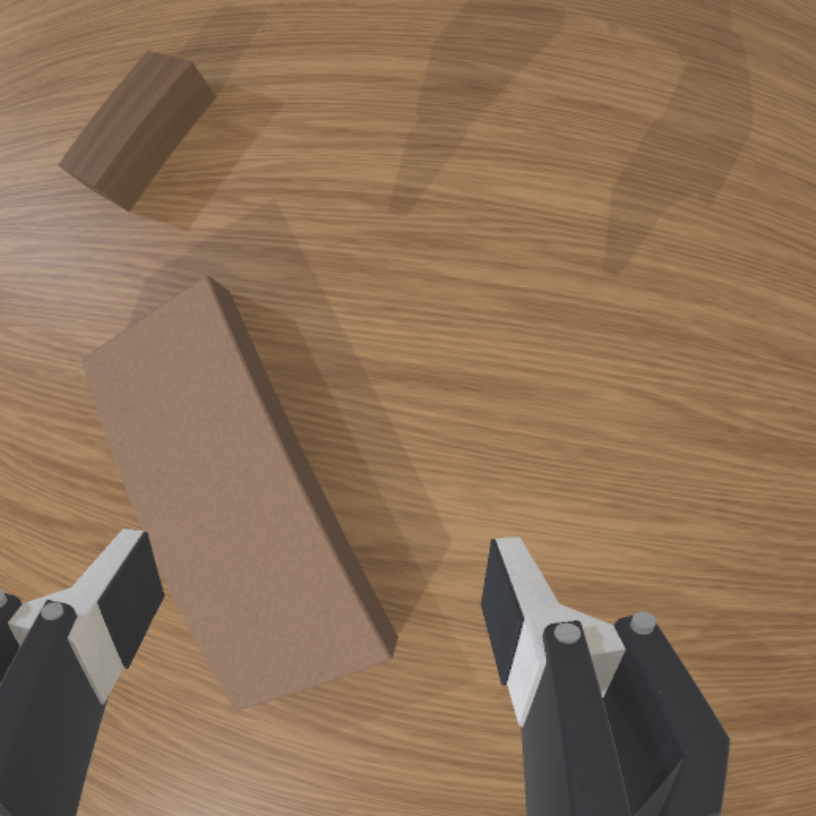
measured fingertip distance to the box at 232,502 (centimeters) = 5.9
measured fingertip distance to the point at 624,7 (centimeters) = 29.0
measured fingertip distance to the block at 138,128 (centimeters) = 19.0
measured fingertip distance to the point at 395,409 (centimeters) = 7.8
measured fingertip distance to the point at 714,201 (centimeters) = 20.7
